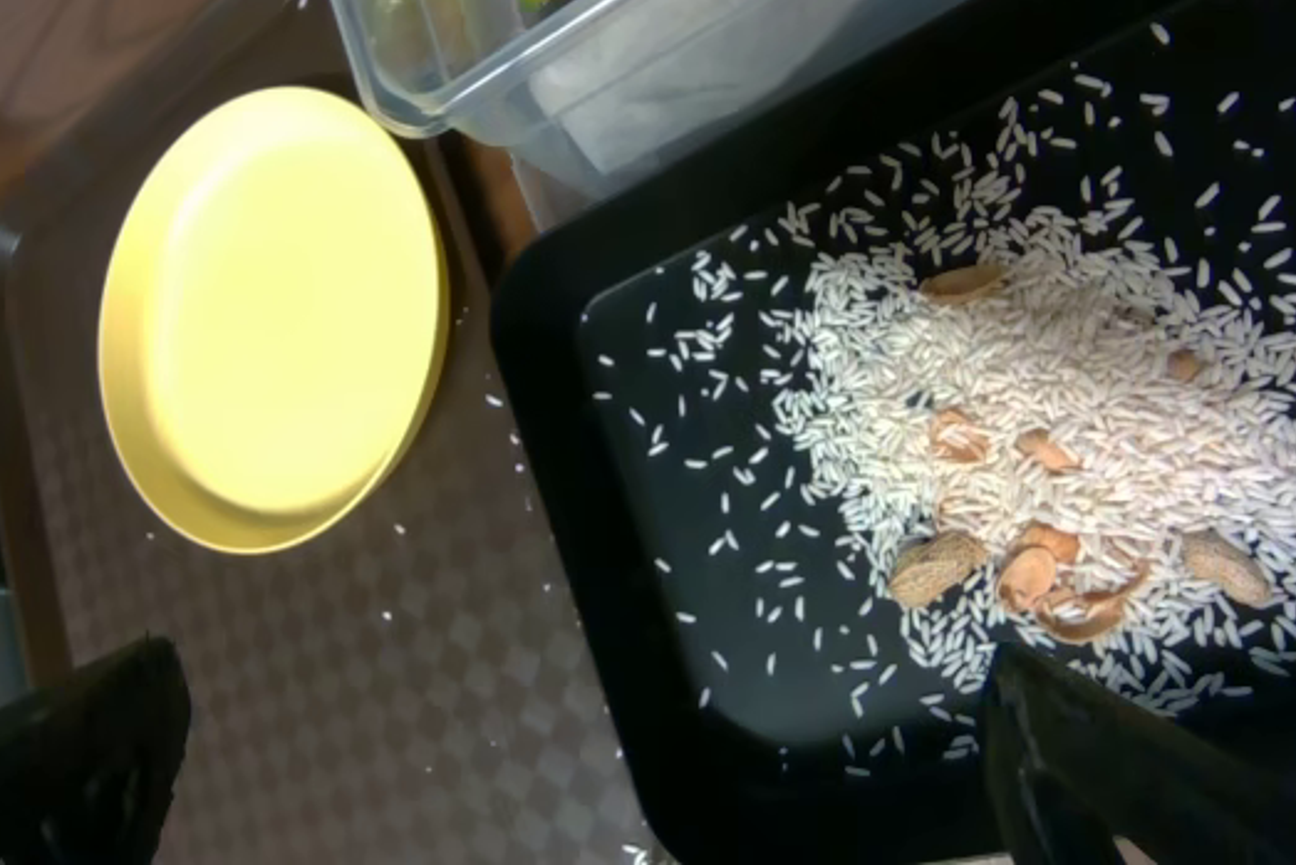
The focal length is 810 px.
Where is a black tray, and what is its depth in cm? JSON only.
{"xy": [754, 799], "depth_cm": 23.8}
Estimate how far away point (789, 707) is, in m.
0.23
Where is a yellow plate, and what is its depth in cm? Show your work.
Location: (273, 306)
Edge pixels: (272, 90), (272, 548)
Size in the image = 548 - 90 = 458 px
Real size ≈ 18.1 cm
Distance = focal length * real size / size in the image = 810 * 18.1 / 458 = 32.0 cm
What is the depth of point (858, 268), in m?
0.23
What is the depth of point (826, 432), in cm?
23.3
